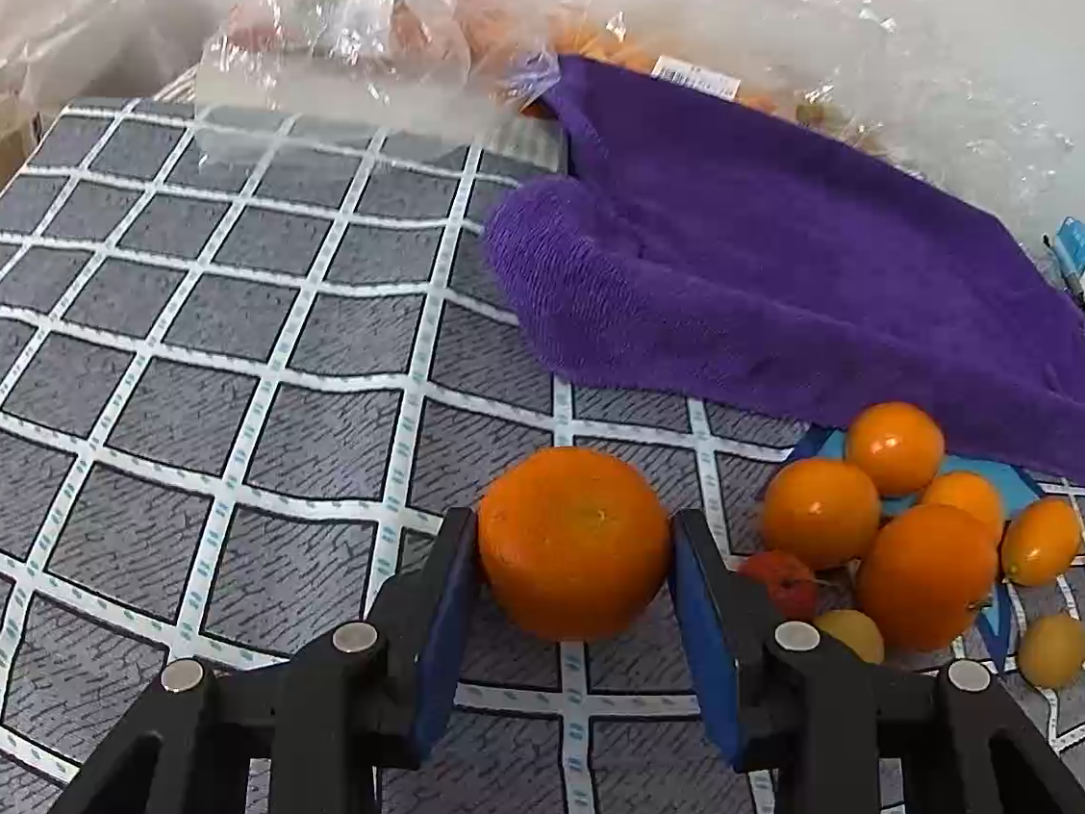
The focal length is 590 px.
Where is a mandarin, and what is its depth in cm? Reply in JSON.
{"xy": [569, 524], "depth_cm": 10.5}
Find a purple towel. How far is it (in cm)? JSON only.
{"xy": [729, 256], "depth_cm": 24.2}
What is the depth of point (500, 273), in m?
0.169
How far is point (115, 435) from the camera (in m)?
0.118
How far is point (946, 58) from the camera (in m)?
0.379
